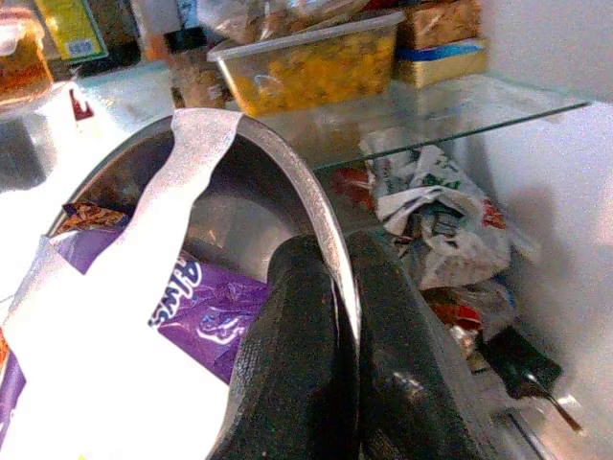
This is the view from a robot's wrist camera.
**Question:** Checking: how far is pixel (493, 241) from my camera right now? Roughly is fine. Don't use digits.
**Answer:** Three hundred eleven millimetres

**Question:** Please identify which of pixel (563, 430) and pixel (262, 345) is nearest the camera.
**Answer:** Pixel (262, 345)

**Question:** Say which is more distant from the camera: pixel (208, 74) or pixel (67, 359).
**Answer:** Pixel (208, 74)

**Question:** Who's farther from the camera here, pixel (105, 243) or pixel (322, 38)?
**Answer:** Pixel (322, 38)

